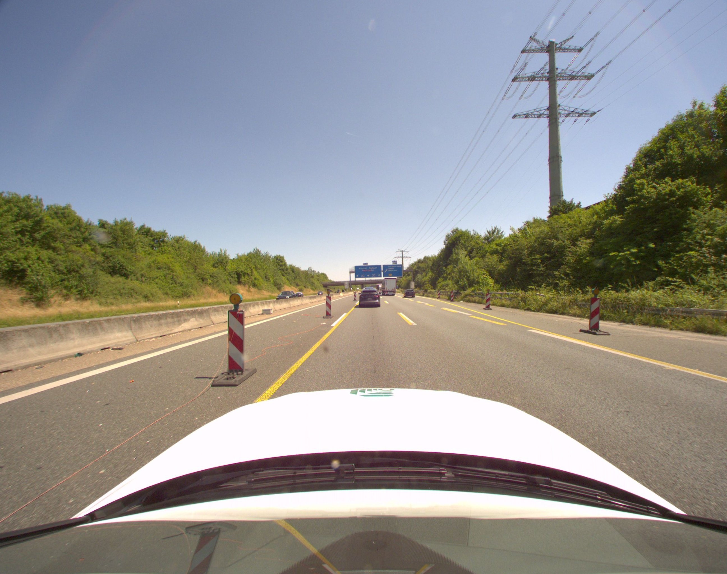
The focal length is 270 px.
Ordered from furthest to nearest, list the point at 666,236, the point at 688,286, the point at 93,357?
the point at 666,236
the point at 688,286
the point at 93,357

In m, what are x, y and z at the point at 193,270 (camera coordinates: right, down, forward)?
(-32.43, -2.74, 50.51)

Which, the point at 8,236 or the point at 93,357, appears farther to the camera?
the point at 8,236

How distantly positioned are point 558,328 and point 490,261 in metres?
25.2

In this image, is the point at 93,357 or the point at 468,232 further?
the point at 468,232

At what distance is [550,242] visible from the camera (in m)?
24.1

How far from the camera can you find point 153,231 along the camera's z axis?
51494 mm

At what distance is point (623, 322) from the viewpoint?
11.7 m

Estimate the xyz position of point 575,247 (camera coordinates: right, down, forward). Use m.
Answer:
(15.84, -2.87, 20.78)

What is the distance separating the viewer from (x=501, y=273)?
106 feet

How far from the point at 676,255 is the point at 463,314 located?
10.8 metres

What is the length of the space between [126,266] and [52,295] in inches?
451

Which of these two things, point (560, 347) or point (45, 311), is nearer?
point (560, 347)

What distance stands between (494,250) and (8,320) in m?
47.4

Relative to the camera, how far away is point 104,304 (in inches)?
1082

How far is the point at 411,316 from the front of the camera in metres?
14.8

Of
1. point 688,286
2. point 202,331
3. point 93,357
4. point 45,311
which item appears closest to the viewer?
point 93,357

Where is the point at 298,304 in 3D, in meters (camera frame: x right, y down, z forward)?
(-6.93, 1.84, 26.88)

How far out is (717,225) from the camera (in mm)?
12863

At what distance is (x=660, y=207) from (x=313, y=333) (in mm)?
19967

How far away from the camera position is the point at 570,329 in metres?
9.67

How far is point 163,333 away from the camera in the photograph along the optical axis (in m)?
9.37

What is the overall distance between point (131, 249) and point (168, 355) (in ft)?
152
